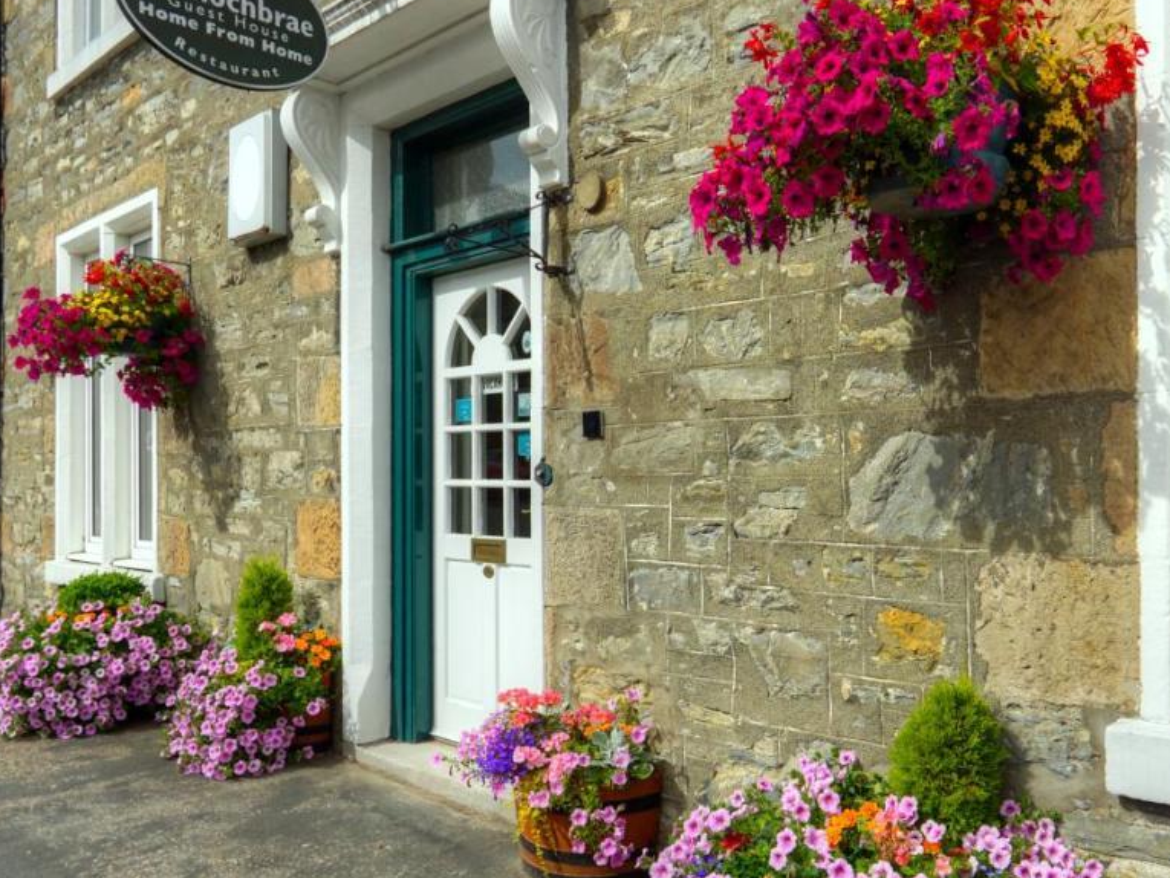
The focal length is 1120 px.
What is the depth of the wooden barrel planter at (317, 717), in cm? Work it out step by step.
Edge pixels: (329, 681), (309, 760)
Actual span: about 36.5 cm
Span in pixels = sqrt((329 - 309)^2 + (760 - 681)^2) = 81 px
Depth = focal length * actual span / span in pixels = 1120 * 36.5 / 81 = 504.7 cm
